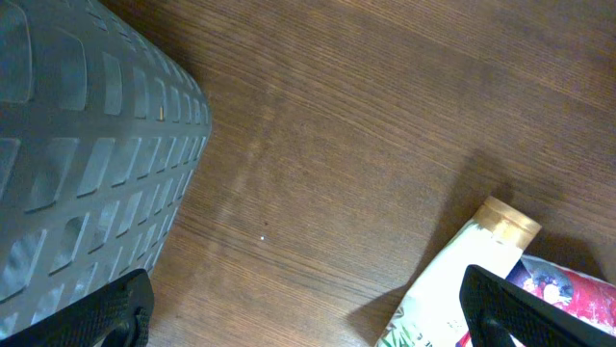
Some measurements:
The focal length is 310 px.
> If we only count the gripper's forward direction, how far is the tube located at (457, 262) from the fingertips? In centimeters, please. Use a full sentence.
To be level with the tube located at (457, 262), the gripper must still advance 14.9 centimetres.
> How far away is the grey basket located at (87, 144) from the hand's fingertips? In centimeters, please. Use a full sentence.
Distance from the claw tips to the grey basket located at (87, 144) is estimated at 9.7 centimetres.
> Which way is the tube located at (457, 262) from the fingertips, left or right, and how far? In centimeters, please. Use a full sentence.
For the fingers to line up with the tube located at (457, 262), the hand should shift 13.7 centimetres right.
